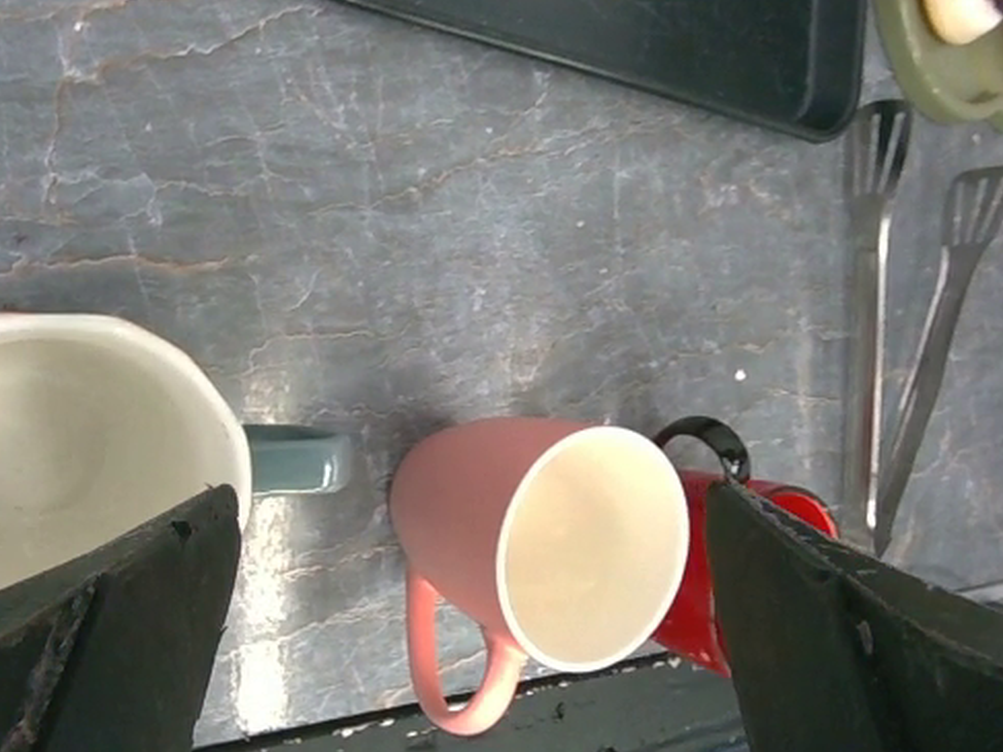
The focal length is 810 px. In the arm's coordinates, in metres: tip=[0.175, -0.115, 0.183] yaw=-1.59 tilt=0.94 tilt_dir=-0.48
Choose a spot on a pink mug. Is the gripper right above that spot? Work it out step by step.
Pink mug: at (542, 526)
Spot straight below the gripper: (317, 458)
Error right in the image ≈ 0.113 m
Error up in the image ≈ -0.041 m
Image right, in the arm's axes = (cos(yaw), sin(yaw)) = (cos(-1.59), sin(-1.59)) = (-0.019, -1.000)
Image up, in the arm's axes = (-sin(yaw), cos(yaw)) = (1.000, -0.019)
Move = error right × image right + error up × image up = 0.113 × (-0.019, -1.000) + (-0.041) × (1.000, -0.019) = (-0.043, -0.112) m
Goal = tip + move = (0.175, -0.115) + (-0.043, -0.112) = (0.132, -0.227) m
Length of the move = √((-0.043)² + (-0.112)²) = 0.120 m
Lined up (within 0.02 m)? 0.120 ≥ 0.02, so no
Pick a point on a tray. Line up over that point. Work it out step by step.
Tray: at (725, 7)
Spot straight below the gripper: (317, 458)
Error right in the image ≈ 0.263 m
Error up in the image ≈ 0.211 m
Image right, in the arm's axes = (cos(yaw), sin(yaw)) = (cos(-1.59), sin(-1.59)) = (-0.019, -1.000)
Image up, in the arm's axes = (-sin(yaw), cos(yaw)) = (1.000, -0.019)
Move = error right × image right + error up × image up = 0.263 × (-0.019, -1.000) + 0.211 × (1.000, -0.019) = (0.206, -0.267) m
Goal = tip + move = (0.175, -0.115) + (0.206, -0.267) = (0.381, -0.382) m
Length of the move = √(0.206² + (-0.267)²) = 0.337 m
Lined up before moving (within 0.02 m)? 0.337 ≥ 0.02, so no
